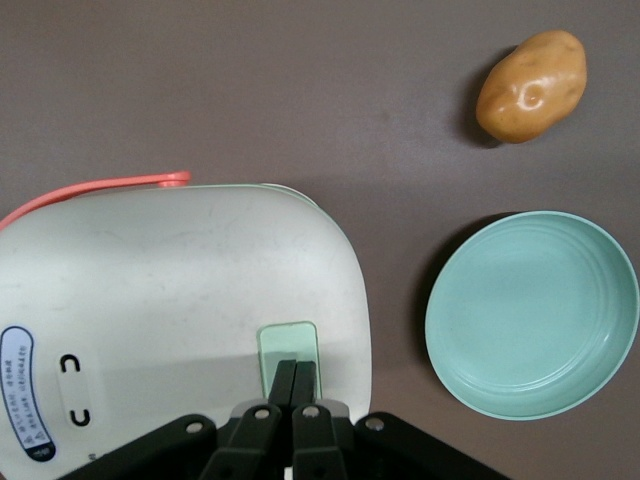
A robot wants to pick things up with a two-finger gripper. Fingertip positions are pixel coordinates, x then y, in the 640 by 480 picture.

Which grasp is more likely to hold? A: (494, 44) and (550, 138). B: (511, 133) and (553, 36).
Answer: A

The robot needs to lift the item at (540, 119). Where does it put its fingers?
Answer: [[494, 48], [553, 134]]

